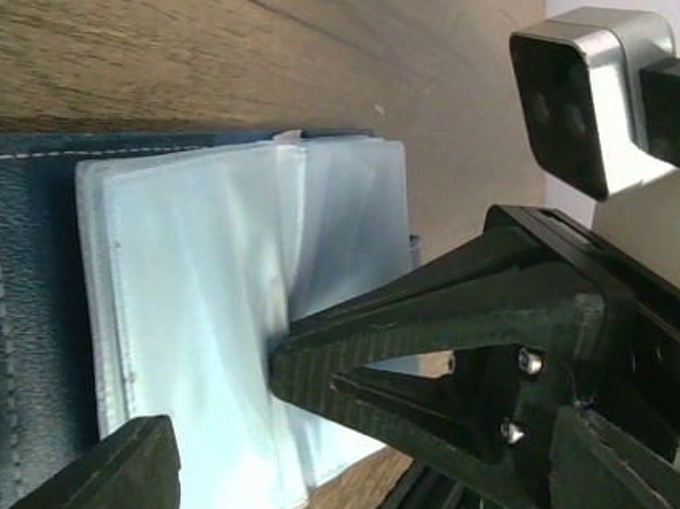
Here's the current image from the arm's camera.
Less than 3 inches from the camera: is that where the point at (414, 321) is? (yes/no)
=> No
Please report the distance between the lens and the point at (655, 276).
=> About 6.5 inches
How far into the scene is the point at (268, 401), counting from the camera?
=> About 6.2 inches
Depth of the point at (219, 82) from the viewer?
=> About 6.0 inches
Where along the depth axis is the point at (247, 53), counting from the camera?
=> About 6.3 inches
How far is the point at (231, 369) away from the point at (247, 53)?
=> About 3.1 inches
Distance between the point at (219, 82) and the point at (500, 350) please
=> About 3.9 inches
